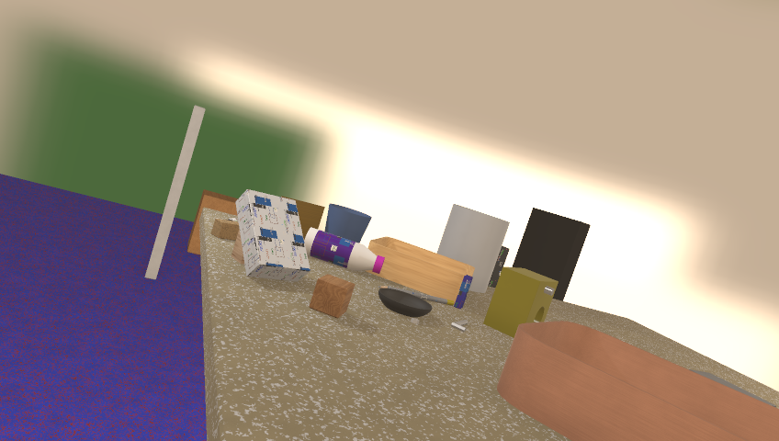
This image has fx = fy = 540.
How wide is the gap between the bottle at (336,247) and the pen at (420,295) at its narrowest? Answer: Approx. 59 millimeters.
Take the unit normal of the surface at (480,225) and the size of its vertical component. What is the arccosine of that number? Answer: Approx. 90°.
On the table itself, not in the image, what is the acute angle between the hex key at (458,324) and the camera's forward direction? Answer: Approx. 28°.
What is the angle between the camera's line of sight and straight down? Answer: Approx. 85°.
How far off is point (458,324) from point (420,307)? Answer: Approx. 63 millimeters.
